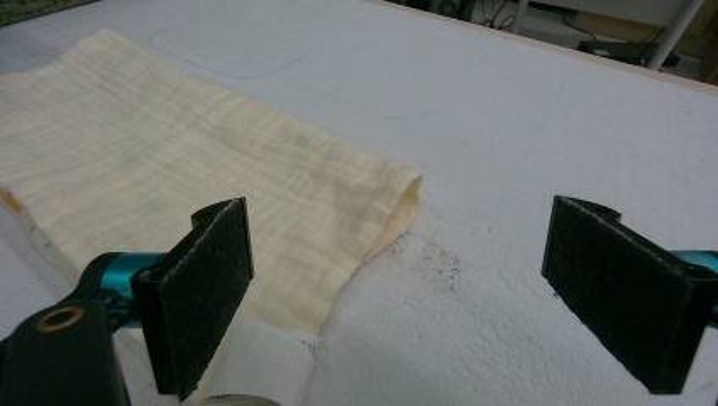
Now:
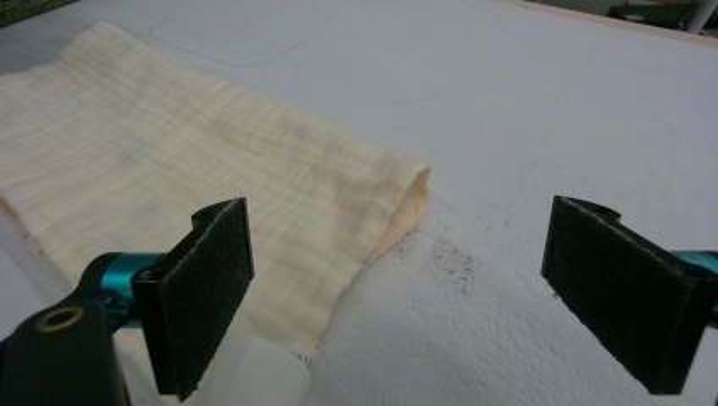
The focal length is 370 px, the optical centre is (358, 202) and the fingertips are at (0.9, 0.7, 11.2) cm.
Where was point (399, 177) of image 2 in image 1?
[395, 183]
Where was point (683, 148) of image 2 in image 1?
[644, 168]
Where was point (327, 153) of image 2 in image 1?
[327, 160]
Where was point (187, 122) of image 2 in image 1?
[190, 127]
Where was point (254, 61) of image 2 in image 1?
[254, 74]
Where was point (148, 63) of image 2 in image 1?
[151, 70]
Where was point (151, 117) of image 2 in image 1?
[154, 121]
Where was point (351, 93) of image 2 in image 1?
[346, 107]
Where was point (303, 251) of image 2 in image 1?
[305, 248]
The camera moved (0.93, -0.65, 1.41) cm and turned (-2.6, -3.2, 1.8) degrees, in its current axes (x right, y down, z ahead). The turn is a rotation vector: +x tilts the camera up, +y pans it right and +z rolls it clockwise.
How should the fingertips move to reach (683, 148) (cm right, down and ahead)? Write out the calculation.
Same point in image 1: (644, 168)
Lens distortion: small
Corrected for the turn = (644, 168) rotated by (2.6, 3.2, -1.8) degrees = (679, 139)
Shift in y = 139 - 148 = -9 px, too small to triangulate
Depth ~ 20.7 cm
Right of the camera ~ 18.4 cm
Down from the camera ~ -3.1 cm
From the fingertips = (right, down, depth) - fingertips = (18.4, -3.1, 20.7) - (0.9, 0.7, 11.2) = (17.5, -3.8, 9.5) cm
Would closing now pinch that exact spot? no
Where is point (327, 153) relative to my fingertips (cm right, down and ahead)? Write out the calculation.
Same point in image 1: (327, 160)
Lens distortion: small
Corrected for the turn = (327, 160) rotated by (2.6, 3.2, -1.8) degrees = (346, 144)
Shift in x = 346 - 327 = 19 px
Pixels from centre = 346 - 358 = -12 px
Depth = (focal length * move right - pixels from centre * move ahead) / shift = (370 * 0.93 - (-12) * 1.41) / 19 = (344.1 - (-16.92)) / 19 = 361.02 / 19 = 19.0 cm
Right of the camera = (x - centre x) * depth / focal length = (327 - 358) * 19.0 / 370 = -1.6 cm
Down from the camera = (y - centre y) * depth / focal length = (153 - 202) * 19.0 / 370 = -2.5 cm
From the fingertips = (right, down, depth) - fingertips = (-1.6, -2.5, 19.0) - (0.9, 0.7, 11.2) = (-2.5, -3.2, 7.8) cm
Would closing now pinch that exact spot? no
